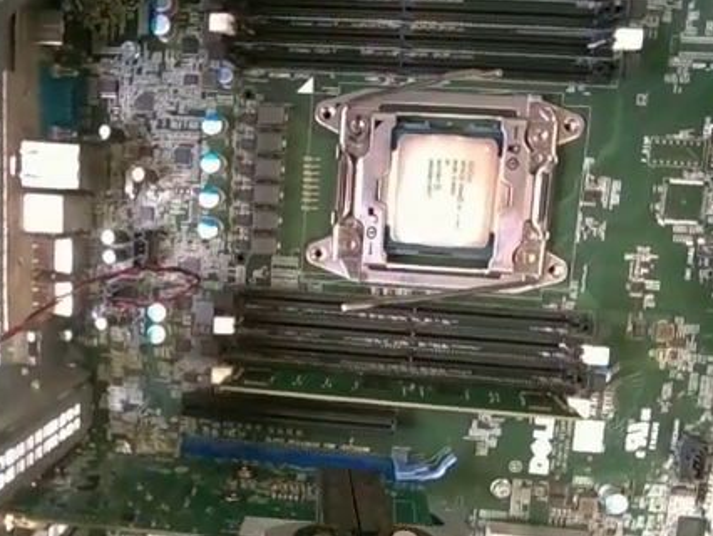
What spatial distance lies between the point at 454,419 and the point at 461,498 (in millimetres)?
35

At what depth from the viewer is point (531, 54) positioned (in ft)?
0.846

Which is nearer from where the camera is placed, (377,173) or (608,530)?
(377,173)

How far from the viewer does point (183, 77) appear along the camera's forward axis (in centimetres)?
26.3

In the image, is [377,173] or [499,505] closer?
[377,173]

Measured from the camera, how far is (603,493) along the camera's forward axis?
27.5cm

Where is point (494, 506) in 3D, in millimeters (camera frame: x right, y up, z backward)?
(58, -100, -280)

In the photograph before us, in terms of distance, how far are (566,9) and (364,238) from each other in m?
0.113

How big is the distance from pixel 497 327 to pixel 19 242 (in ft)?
0.625

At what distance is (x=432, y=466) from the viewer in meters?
0.267

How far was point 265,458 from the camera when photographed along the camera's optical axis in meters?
0.276

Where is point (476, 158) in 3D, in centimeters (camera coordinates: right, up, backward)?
(4.5, 4.1, -25.6)

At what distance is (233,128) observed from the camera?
26.5 cm

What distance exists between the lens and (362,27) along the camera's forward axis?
0.259 metres

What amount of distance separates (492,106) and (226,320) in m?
0.131

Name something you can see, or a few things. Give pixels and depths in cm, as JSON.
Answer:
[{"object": "green motherboard", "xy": [700, 283], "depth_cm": 26.7}]

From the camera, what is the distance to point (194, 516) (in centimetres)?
22.1
